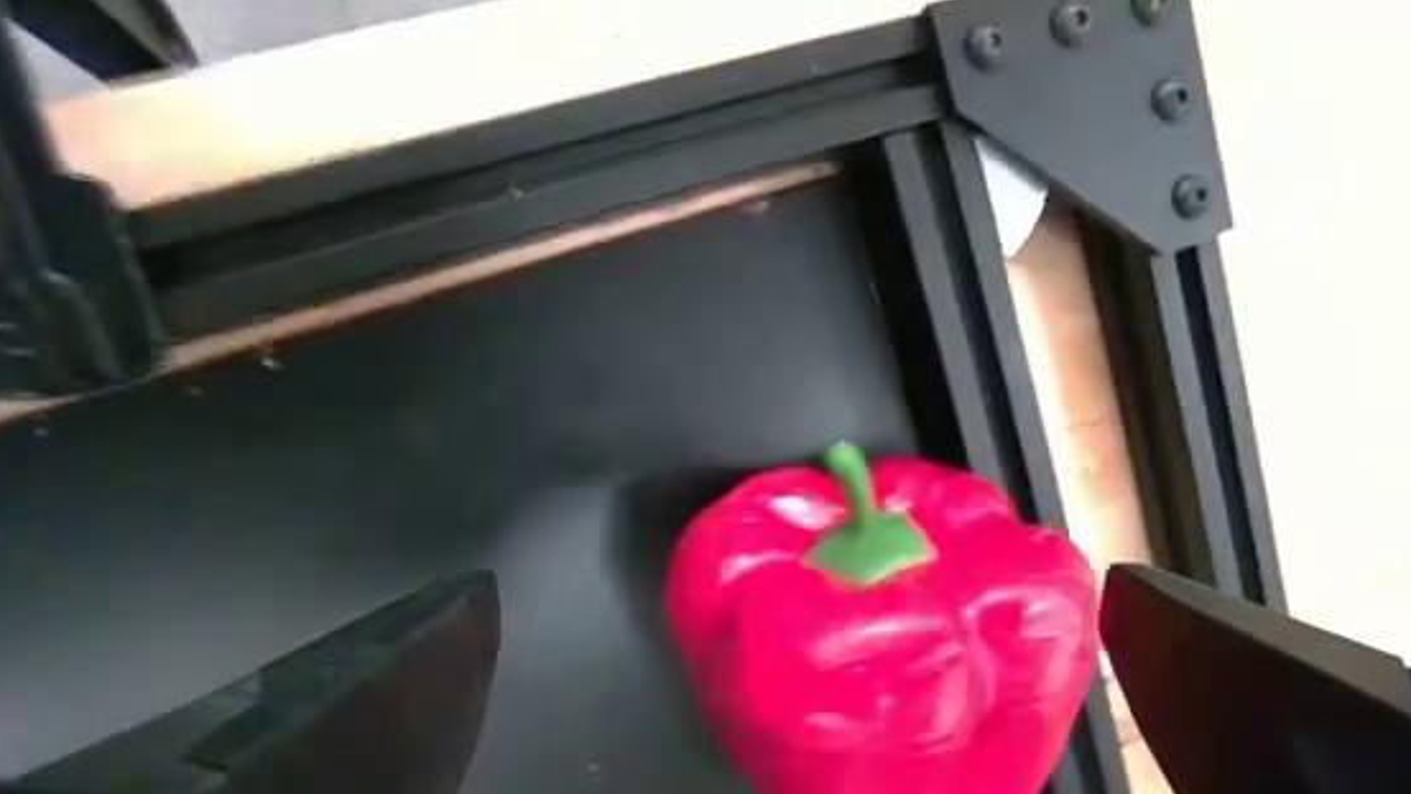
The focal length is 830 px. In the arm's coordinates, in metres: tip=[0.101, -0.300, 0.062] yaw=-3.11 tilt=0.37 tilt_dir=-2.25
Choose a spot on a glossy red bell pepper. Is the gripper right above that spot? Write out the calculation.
Glossy red bell pepper: at (879, 667)
Going straight down, the gripper lands at: (748, 550)
Gap right in the picture ≈ 0.016 m
Gap up in the picture ≈ -0.014 m
Picture right, in the arm's axes = (cos(yaw), sin(yaw)) = (cos(-3.11), sin(-3.11)) = (-1.000, -0.032)
Picture up, in the arm's axes = (-sin(yaw), cos(yaw)) = (0.032, -1.000)
Move = gap right · picture right + gap up · picture up = 0.016 · (-1.000, -0.032) + (-0.014) · (0.032, -1.000) = (-0.016, 0.013) m
Goal = tip + move = (0.101, -0.300) + (-0.016, 0.013) = (0.085, -0.287) m
Length of the move = √((-0.016)² + 0.013²) = 0.021 m
Lined up (within 0.02 m)? 0.021 ≥ 0.02, so no
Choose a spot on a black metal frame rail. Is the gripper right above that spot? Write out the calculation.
Black metal frame rail: at (991, 330)
Going straight down, the gripper lands at: (748, 550)
Gap right in the picture ≈ 0.061 m
Gap up in the picture ≈ 0.041 m
Picture right, in the arm's axes = (cos(yaw), sin(yaw)) = (cos(-3.11), sin(-3.11)) = (-1.000, -0.032)
Picture up, in the arm's axes = (-sin(yaw), cos(yaw)) = (0.032, -1.000)
Move = gap right · picture right + gap up · picture up = 0.061 · (-1.000, -0.032) + 0.041 · (0.032, -1.000) = (-0.060, -0.043) m
Goal = tip + move = (0.101, -0.300) + (-0.060, -0.043) = (0.041, -0.343) m
Length of the move = √((-0.060)² + (-0.043)²) = 0.074 m
Lined up (within 0.02 m)? 0.074 ≥ 0.02, so no
